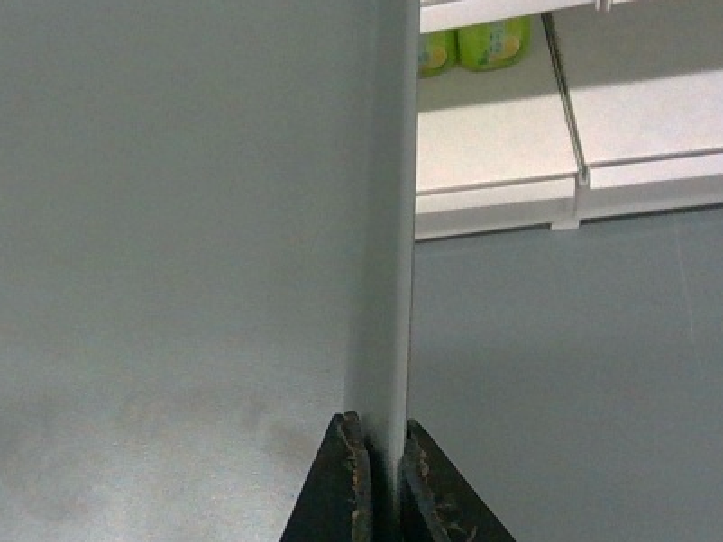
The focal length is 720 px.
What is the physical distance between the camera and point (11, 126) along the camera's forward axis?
0.446ft

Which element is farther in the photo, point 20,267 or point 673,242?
point 673,242

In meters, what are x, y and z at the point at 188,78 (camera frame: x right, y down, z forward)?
(-0.034, -0.038, 0.139)

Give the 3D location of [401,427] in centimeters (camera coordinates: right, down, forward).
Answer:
(0.5, 1.9, 9.0)

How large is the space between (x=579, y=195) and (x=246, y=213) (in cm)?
92.6

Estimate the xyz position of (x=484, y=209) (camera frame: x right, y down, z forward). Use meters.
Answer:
(0.165, -0.084, 1.008)

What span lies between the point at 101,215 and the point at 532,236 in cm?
99.4

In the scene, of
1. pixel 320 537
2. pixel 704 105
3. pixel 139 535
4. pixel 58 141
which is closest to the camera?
pixel 320 537

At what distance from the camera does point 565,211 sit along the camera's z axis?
3.376ft

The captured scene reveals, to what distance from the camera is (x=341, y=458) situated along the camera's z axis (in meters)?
0.084

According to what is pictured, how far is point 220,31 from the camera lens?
14.3 cm

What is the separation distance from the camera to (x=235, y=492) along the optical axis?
4.09 inches

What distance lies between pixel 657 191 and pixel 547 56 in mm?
234

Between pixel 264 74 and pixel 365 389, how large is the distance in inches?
2.72

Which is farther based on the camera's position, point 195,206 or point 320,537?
point 195,206

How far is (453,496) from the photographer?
0.264 feet

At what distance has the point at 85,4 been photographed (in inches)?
5.86

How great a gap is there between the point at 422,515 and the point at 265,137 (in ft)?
0.252

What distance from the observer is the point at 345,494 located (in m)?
0.079

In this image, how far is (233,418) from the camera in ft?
0.355

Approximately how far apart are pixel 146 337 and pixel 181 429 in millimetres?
17

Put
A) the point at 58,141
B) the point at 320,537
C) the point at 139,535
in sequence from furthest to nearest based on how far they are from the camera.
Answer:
the point at 58,141 → the point at 139,535 → the point at 320,537

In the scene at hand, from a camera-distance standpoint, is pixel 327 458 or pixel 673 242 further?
pixel 673 242
